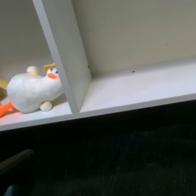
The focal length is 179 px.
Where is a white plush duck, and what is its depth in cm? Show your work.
Position in the image: (30, 93)
Opposite edges: (20, 74), (26, 112)
Size in pixels = √((26 − 20)² + (112 − 74)²) = 38 px
Physical size ≈ 7.3 cm
Depth = focal length × physical size / size in pixels = 179 × 7.3 / 38 = 34.4 cm
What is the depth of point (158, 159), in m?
0.305
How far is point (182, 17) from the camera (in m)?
0.413
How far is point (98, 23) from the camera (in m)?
0.416
